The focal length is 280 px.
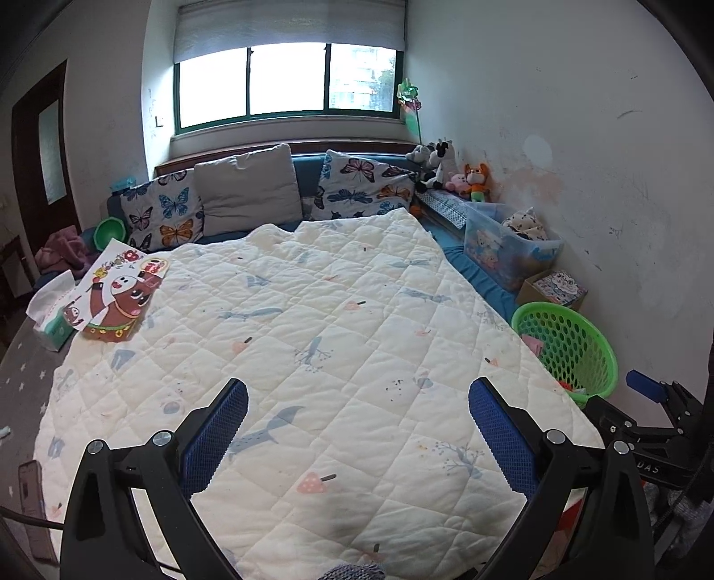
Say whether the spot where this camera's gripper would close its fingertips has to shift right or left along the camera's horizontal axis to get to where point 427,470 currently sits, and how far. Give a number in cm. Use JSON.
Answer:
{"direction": "right", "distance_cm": 7.0}

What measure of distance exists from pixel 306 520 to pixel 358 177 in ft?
5.374

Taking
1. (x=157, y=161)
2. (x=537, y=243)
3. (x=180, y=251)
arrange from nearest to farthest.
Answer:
(x=180, y=251)
(x=537, y=243)
(x=157, y=161)

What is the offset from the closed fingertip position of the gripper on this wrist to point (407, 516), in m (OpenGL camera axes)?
(0.046, -0.156, -0.058)

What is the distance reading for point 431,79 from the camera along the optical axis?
1503 mm

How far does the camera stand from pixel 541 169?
37.56 inches

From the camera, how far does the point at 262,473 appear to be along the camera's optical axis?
8.56 inches

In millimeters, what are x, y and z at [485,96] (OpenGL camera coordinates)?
(743, 1192, -1114)

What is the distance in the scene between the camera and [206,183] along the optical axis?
132.4 cm

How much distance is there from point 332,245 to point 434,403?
0.402 metres

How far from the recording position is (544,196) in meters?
0.984

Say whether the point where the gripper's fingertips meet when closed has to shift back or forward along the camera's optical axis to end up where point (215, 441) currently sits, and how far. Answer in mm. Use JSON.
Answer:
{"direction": "back", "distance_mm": 54}

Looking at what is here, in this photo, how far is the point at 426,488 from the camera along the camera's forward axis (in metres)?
0.211

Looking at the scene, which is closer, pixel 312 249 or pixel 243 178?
pixel 312 249

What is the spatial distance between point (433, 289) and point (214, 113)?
2490 millimetres

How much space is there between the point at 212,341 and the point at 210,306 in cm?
8.5

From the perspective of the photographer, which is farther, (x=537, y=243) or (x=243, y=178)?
(x=243, y=178)

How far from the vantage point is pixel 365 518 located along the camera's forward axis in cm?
18.9

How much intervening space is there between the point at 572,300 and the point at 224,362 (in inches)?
44.62

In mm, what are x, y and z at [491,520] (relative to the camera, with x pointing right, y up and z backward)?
(127, -204, -174)

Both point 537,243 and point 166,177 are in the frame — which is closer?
point 537,243

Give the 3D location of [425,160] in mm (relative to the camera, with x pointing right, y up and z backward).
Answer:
(463, 957, -1617)

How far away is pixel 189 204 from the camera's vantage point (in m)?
1.337

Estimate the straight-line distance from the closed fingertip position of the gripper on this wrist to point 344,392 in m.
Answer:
0.184

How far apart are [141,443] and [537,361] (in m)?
0.534

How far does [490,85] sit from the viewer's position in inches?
40.74

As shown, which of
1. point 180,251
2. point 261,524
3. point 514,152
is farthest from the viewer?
point 514,152
